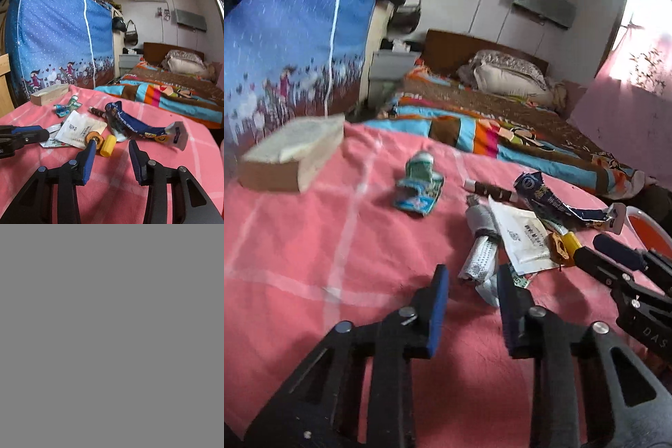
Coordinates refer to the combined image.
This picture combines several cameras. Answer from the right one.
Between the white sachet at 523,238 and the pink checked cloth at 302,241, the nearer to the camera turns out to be the pink checked cloth.
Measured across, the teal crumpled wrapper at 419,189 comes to 3.7 centimeters.
